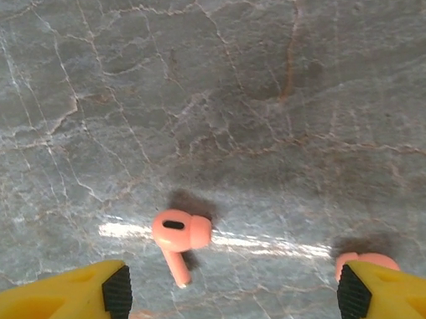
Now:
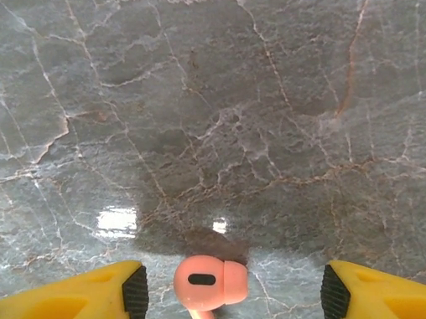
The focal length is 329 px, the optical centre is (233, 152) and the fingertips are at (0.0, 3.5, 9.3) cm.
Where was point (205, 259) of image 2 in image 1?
[178, 212]
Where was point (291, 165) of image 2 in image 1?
[246, 139]
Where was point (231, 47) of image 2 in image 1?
[201, 47]
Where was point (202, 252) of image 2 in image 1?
[176, 208]
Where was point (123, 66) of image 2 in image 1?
[121, 60]
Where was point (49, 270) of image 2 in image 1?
[55, 223]
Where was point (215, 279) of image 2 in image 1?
[183, 225]
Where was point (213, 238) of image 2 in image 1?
[186, 197]
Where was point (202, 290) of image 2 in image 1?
[173, 234]
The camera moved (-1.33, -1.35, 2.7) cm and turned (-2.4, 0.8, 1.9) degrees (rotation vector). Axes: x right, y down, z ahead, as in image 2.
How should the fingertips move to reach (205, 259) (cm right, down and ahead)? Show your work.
Match in image 1: (178, 212)
Lens distortion: small
Corrected for the turn = (178, 212) rotated by (2.4, -0.8, -1.9) degrees = (175, 200)
Disparity in y = 200 - 259 = -59 px
Pixels from centre = 200 - 152 = 48 px
Depth = (focal length · move down - pixels from centre · move ahead) / disparity = (329 · (-1.35) - 48 · 2.7) / (-59) = (-444.15 - 129.6) / (-59) = -573.75 / (-59) = 9.7 cm
Right of the camera = (x - centre x) · depth / focal length = (205 - 233) · 9.7 / 329 = -0.8 cm
Down from the camera = (y - centre y) · depth / focal length = (259 - 152) · 9.7 / 329 = 3.2 cm
From the fingertips = (right, down, depth) - fingertips = (-0.8, 3.2, 9.7) - (0.0, 3.5, 9.3) = (-0.8, -0.3, 0.4) cm
Between the fingers? yes
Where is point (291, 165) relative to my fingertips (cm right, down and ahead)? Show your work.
Match in image 1: (246, 139)
Lens distortion: small
Corrected for the turn = (246, 139) rotated by (2.4, -0.8, -1.9) degrees = (241, 125)
Disparity in x = 241 - 291 = -50 px
Pixels from centre = 241 - 233 = 8 px
Depth = (focal length · move right - pixels from centre · move ahead) / disparity = (329 · (-1.33) - 8 · 2.7) / (-50) = (-437.57 - 21.6) / (-50) = -459.17 / (-50) = 9.2 cm
Right of the camera = (x - centre x) · depth / focal length = (291 - 233) · 9.2 / 329 = 1.6 cm
Down from the camera = (y - centre y) · depth / focal length = (165 - 152) · 9.2 / 329 = 0.4 cm
From the fingertips = (right, down, depth) - fingertips = (1.6, 0.4, 9.2) - (0.0, 3.5, 9.3) = (1.6, -3.1, -0.1) cm
Between the fingers? no
